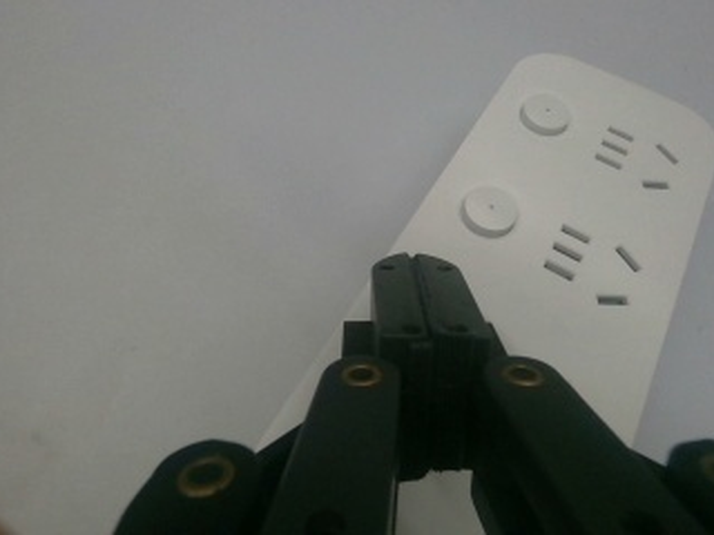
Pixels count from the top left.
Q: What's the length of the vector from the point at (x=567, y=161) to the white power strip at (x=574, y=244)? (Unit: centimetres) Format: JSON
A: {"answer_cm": 2.9}
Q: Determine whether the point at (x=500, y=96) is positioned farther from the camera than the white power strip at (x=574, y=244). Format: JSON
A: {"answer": true}
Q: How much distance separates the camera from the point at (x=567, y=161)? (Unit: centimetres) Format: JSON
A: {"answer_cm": 14.1}
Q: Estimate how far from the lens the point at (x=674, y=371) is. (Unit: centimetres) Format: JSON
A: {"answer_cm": 14.5}
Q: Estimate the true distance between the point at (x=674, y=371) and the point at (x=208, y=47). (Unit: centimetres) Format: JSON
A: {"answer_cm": 20.3}
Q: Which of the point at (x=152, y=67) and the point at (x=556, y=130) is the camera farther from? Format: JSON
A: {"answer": "point at (x=152, y=67)"}
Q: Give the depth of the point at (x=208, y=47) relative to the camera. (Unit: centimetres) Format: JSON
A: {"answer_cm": 19.6}
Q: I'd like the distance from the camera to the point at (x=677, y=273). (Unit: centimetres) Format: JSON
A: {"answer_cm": 12.4}
